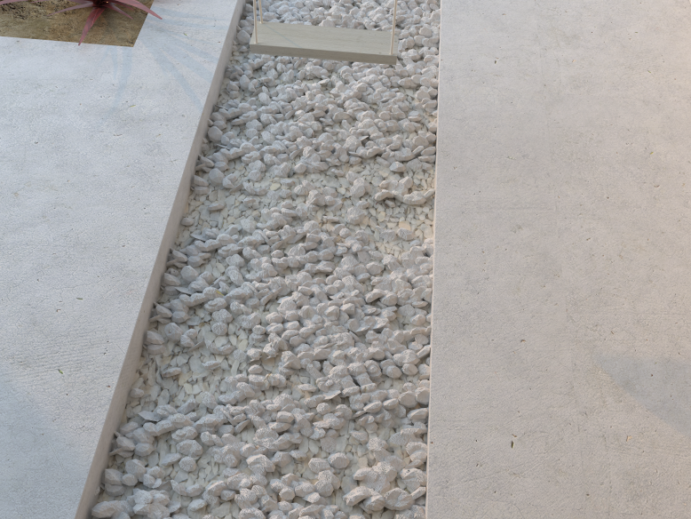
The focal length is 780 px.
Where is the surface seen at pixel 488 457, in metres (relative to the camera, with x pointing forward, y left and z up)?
(2.01, -0.37, -0.51)

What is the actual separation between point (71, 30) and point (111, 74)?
1.22ft

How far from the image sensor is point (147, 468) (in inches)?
79.0

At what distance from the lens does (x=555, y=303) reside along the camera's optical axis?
2.35m

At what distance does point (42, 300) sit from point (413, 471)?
3.75 feet

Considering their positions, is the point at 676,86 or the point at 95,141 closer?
the point at 95,141

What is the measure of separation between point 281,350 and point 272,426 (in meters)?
0.27

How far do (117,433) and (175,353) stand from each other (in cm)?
30

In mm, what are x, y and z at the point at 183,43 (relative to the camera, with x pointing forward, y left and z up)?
(3058, 616, 820)

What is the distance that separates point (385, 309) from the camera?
92.6 inches

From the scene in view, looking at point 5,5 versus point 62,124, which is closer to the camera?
point 62,124

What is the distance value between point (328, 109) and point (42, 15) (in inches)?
48.6

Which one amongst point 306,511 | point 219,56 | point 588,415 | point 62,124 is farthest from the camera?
point 219,56

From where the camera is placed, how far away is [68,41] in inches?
122

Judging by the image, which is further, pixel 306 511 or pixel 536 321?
pixel 536 321

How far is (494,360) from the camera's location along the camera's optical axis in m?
2.21

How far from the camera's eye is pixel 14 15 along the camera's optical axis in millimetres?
3175

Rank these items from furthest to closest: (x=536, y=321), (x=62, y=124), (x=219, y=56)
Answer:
(x=219, y=56) > (x=62, y=124) > (x=536, y=321)

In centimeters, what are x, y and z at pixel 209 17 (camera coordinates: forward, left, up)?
(317, 54, 95)

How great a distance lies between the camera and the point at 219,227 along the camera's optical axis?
2588 mm

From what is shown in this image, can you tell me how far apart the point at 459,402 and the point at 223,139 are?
51.7 inches

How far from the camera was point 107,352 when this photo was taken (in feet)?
6.96

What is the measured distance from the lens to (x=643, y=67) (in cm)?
314
